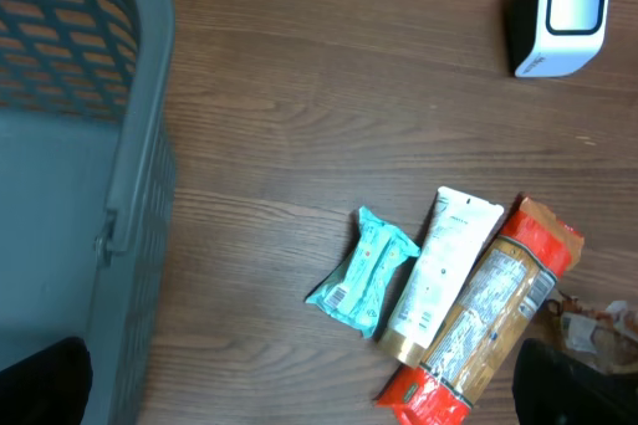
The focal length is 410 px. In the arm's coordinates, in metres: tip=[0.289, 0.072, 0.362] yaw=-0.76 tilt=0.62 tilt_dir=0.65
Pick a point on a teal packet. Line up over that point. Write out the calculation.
Teal packet: pixel (348, 296)
Going straight down, the gripper lands at: (257, 295)
Error right in the image ≈ 0.098 m
Error up in the image ≈ 0.002 m
Image right, in the arm's axes = (cos(yaw), sin(yaw)) = (cos(-0.76), sin(-0.76)) = (0.725, -0.689)
Image up, in the arm's axes = (-sin(yaw), cos(yaw)) = (0.689, 0.725)
Move = error right × image right + error up × image up = 0.098 × (0.725, -0.689) + 0.002 × (0.689, 0.725) = (0.072, -0.066) m
Target = tip + move = (0.289, 0.072) + (0.072, -0.066) = (0.361, 0.006) m
Distance to move = √(0.072² + (-0.066)²) = 0.098 m
Lined up before the move (within 0.02 m)? 0.098 ≥ 0.02, so no
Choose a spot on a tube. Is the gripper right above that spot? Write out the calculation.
Tube: pixel (466, 215)
Going straight down, the gripper lands at: (257, 295)
Error right in the image ≈ 0.238 m
Error up in the image ≈ 0.095 m
Image right, in the arm's axes = (cos(yaw), sin(yaw)) = (cos(-0.76), sin(-0.76)) = (0.725, -0.689)
Image up, in the arm's axes = (-sin(yaw), cos(yaw)) = (0.689, 0.725)
Move = error right × image right + error up × image up = 0.238 × (0.725, -0.689) + 0.095 × (0.689, 0.725) = (0.238, -0.095) m
Target = tip + move = (0.289, 0.072) + (0.238, -0.095) = (0.527, -0.023) m
Distance to move = √(0.238² + (-0.095)²) = 0.256 m
Lined up (within 0.02 m)? 0.256 ≥ 0.02, so no
